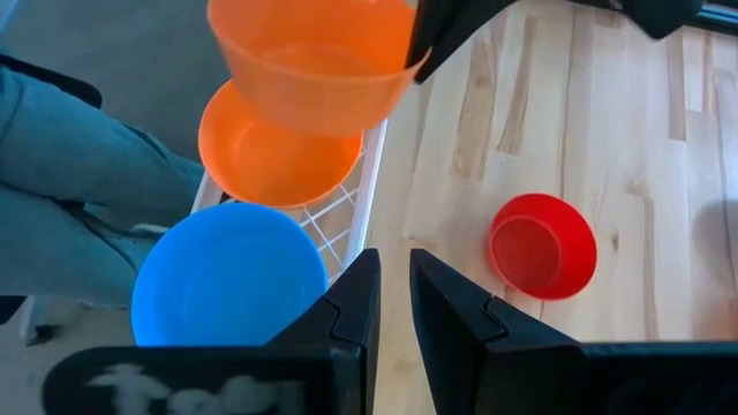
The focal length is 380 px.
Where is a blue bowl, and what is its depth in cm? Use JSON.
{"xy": [232, 280], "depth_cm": 27.0}
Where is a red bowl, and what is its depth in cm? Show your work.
Location: (542, 246)
Endpoints: (521, 291), (566, 202)
Span in pixels = √((566 − 521)² + (291 − 202)²) = 100 px
Physical span ≈ 11.3 cm
Depth = focal length × physical span ÷ span in pixels = 380 × 11.3 ÷ 100 = 42.9 cm
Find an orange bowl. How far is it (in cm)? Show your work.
Location: (278, 166)
Endpoints: (199, 126), (341, 182)
Span in pixels = √((341 − 199)² + (182 − 126)²) = 153 px
Physical span ≈ 11.8 cm
Depth = focal length × physical span ÷ span in pixels = 380 × 11.8 ÷ 153 = 29.3 cm
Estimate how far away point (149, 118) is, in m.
1.387
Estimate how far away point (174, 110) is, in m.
1.400
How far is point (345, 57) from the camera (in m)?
0.250
